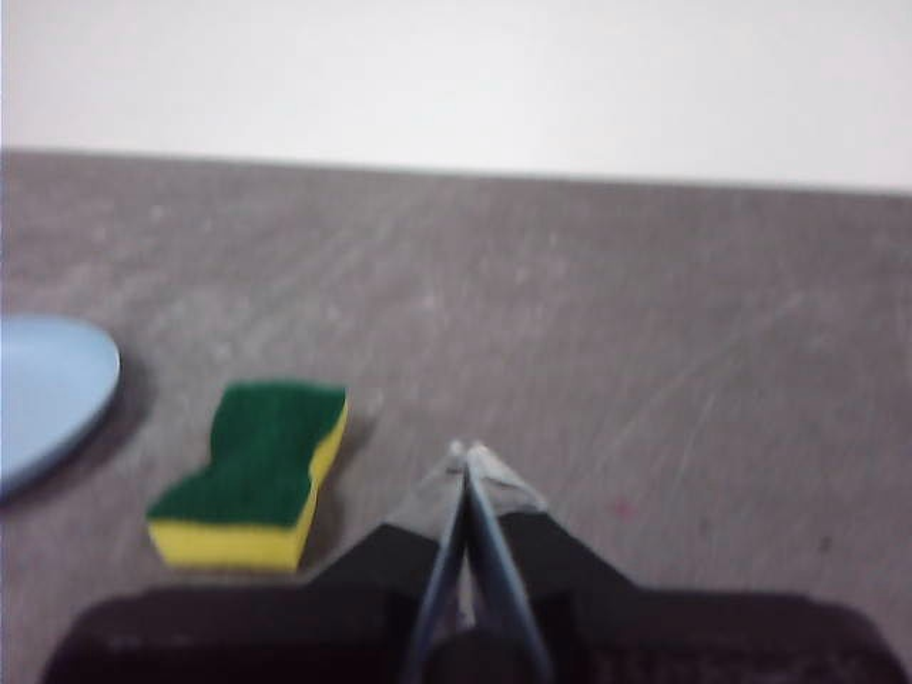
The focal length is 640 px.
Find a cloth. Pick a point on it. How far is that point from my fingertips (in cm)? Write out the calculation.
Where the fingertips would meet: at (466, 464), depth ≈ 13.4 cm
Cloth: at (257, 472), depth ≈ 29.8 cm
Ahead = object depth - fingertip depth = 29.8 - 13.4 = 16.4 cm
Right of the fingertips ≈ -9.7 cm
Down from the fingertips ≈ 3.5 cm
Distance = sqrt(ahead^2 + right^2 + down^2) = sqrt(16.4^2 + (-9.7)^2 + 3.5^2) = 19.4 cm
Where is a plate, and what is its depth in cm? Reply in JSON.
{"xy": [50, 392], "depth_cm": 40.3}
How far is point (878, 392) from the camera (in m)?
0.396
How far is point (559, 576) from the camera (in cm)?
8.3
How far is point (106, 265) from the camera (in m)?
0.576
